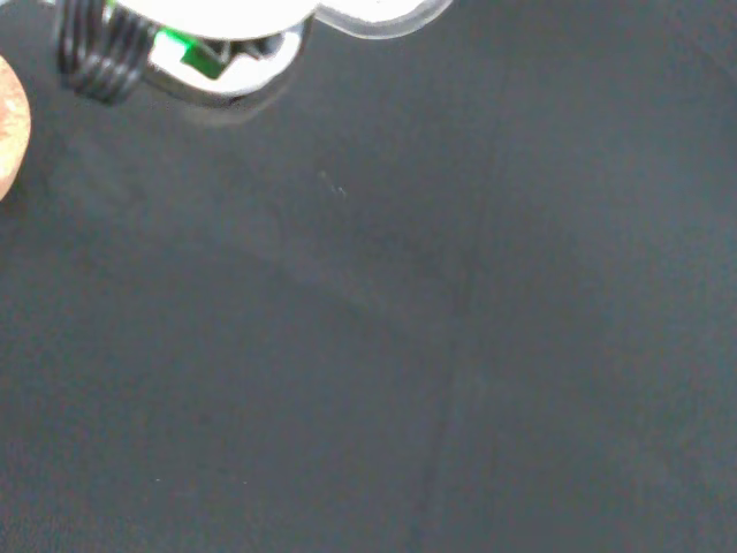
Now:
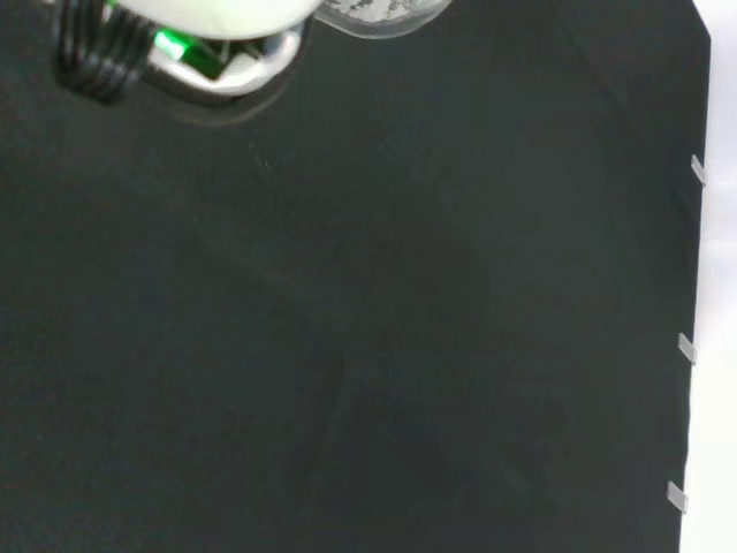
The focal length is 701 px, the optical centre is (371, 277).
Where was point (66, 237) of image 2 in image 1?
[158, 288]
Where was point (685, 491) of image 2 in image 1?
out of view
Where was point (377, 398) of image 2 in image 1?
[492, 405]
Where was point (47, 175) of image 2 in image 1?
[134, 233]
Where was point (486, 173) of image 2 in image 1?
[576, 159]
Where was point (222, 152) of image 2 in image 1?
[295, 185]
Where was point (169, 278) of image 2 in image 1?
[261, 312]
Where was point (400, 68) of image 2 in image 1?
[464, 72]
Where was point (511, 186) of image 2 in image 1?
[607, 167]
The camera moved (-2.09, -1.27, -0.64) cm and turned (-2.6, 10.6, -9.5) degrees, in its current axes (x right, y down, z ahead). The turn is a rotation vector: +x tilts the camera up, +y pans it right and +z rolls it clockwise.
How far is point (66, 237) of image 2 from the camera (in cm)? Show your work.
In image 1: (158, 288)
Lens distortion: small
Corrected for the turn = (158, 288) rotated by (2.6, -10.6, 9.5) degrees = (10, 206)
Shift in x = 10 - 66 = -56 px
Pixels from centre = 10 - 371 = -361 px
Depth = (focal length * move right - pixels from centre * move ahead) / shift = (701 * (-2.09) - (-361) * (-0.64)) / (-56) = (-1465.09 - 231.04) / (-56) = -1696.13 / (-56) = 30.3 cm
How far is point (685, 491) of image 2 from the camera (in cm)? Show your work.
In image 1: out of view, so can't triangulate
Estimated depth: about 74.2 cm
